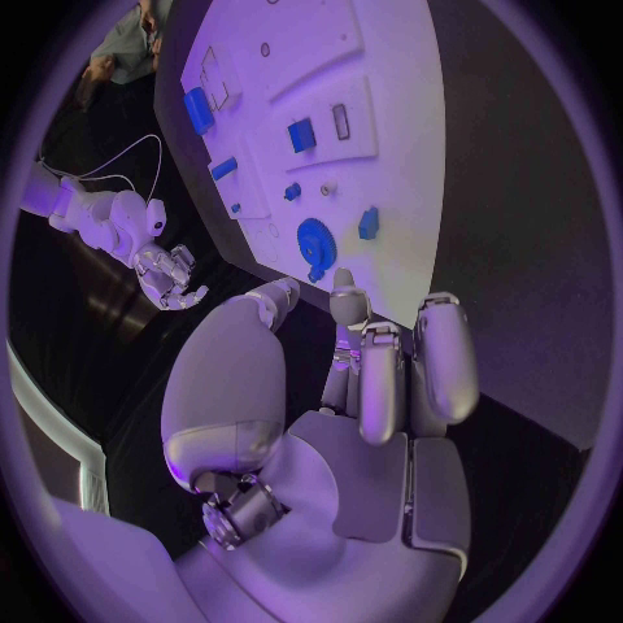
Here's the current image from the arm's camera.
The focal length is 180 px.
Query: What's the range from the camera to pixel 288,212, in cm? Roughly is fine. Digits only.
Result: 24
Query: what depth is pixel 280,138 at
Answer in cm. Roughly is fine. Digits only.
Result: 15
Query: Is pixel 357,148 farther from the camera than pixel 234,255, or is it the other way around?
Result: pixel 234,255
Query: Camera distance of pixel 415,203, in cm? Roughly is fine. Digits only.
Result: 12
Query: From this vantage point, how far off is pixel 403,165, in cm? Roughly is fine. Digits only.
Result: 11
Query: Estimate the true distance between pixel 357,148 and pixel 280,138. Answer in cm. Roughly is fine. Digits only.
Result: 9
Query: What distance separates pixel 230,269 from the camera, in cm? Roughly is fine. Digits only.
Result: 104
